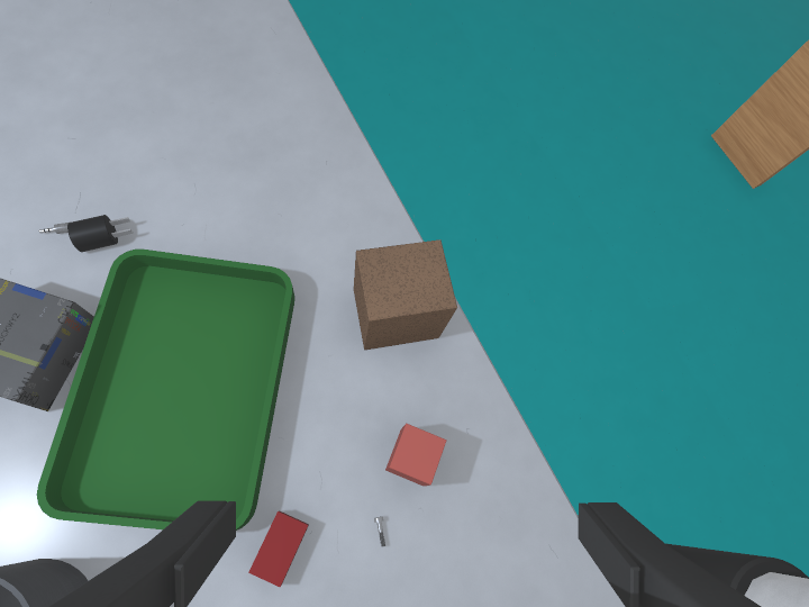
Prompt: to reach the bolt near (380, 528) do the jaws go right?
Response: no

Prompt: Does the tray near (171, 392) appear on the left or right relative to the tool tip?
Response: left

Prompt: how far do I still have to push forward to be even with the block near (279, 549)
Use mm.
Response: 245

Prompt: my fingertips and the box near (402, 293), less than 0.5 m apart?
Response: yes

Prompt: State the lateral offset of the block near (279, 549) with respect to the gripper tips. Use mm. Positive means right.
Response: -97

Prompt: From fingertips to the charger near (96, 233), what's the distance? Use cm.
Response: 43.1

